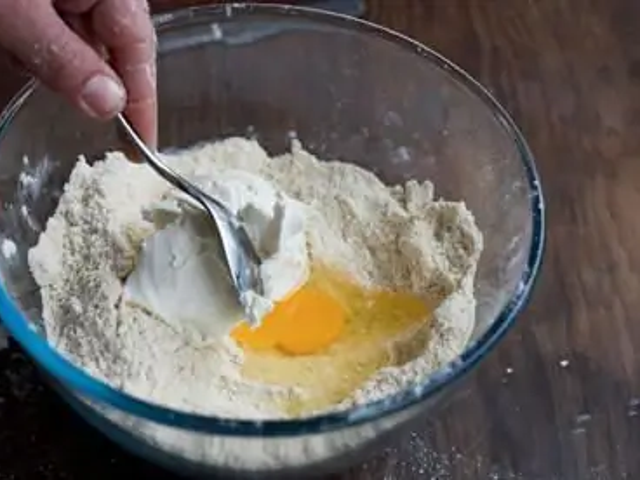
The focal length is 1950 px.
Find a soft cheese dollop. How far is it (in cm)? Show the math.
Location: (200, 261)
Opposite edges: (129, 300), (305, 207)
Apparent size = sqrt((305 - 129)^2 + (300 - 207)^2) = 199 px
Physical size ≈ 7.6 cm
Depth = focal length * physical size / apparent size = 1950 * 7.6 / 199 = 74.5 cm
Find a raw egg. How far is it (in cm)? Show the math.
Location: (333, 338)
Opposite edges: (242, 367), (432, 308)
Apparent size = sqrt((432 - 242)^2 + (367 - 308)^2) = 199 px
Physical size ≈ 7.6 cm
Depth = focal length * physical size / apparent size = 1950 * 7.6 / 199 = 74.5 cm
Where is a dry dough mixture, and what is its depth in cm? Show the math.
Location: (333, 235)
Opposite edges: (40, 291), (479, 253)
Apparent size = sqrt((479 - 40)^2 + (291 - 253)^2) = 441 px
Physical size ≈ 17.4 cm
Depth = focal length * physical size / apparent size = 1950 * 17.4 / 441 = 76.9 cm
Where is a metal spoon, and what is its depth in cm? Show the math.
Location: (223, 225)
Opposite edges: (122, 113), (261, 319)
Apparent size = sqrt((261 - 122)^2 + (319 - 113)^2) = 249 px
Physical size ≈ 9.5 cm
Depth = focal length * physical size / apparent size = 1950 * 9.5 / 249 = 74.4 cm
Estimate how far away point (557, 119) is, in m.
0.85
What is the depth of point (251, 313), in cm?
73.7
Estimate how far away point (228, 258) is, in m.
0.74
